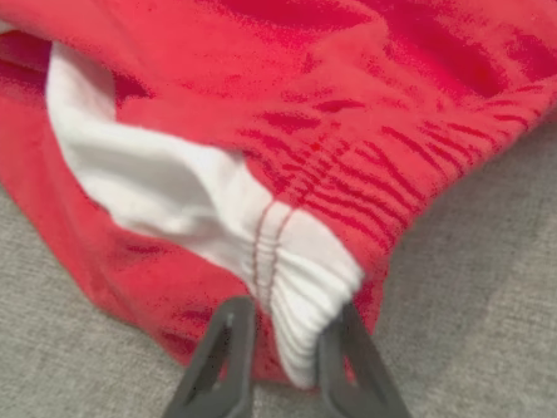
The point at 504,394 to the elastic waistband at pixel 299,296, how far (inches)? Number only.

1.9

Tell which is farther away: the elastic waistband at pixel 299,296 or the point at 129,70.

point at 129,70

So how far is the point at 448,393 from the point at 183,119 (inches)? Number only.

2.8

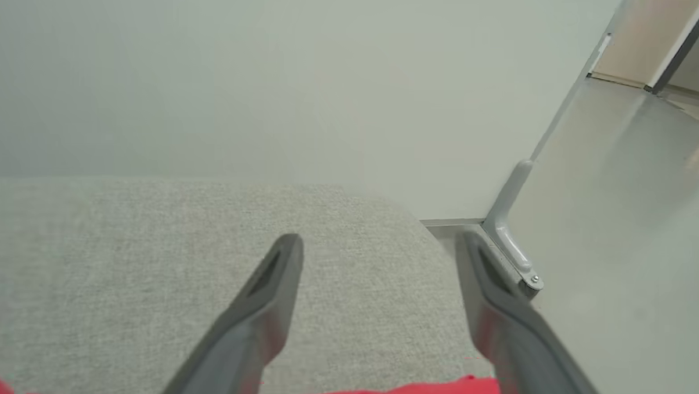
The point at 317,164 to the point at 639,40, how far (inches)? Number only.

145.0

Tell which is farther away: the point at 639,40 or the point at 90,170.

point at 639,40

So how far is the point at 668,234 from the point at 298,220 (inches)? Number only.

66.9

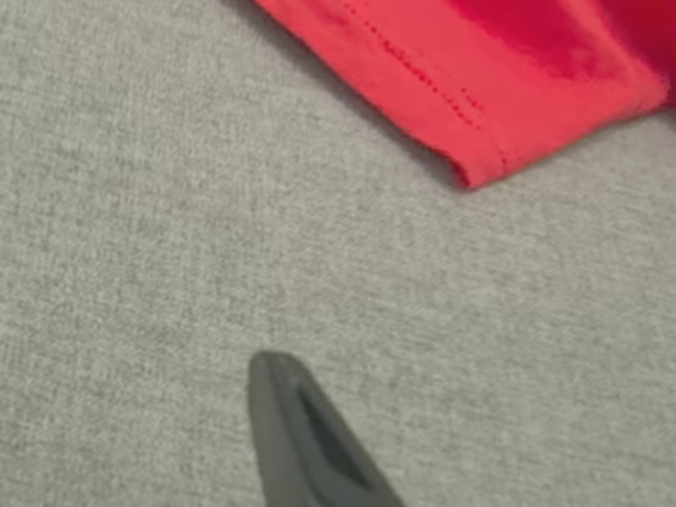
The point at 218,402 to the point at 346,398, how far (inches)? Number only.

0.9

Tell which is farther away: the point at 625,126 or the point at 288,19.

point at 625,126

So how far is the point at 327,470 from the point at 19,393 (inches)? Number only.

2.4

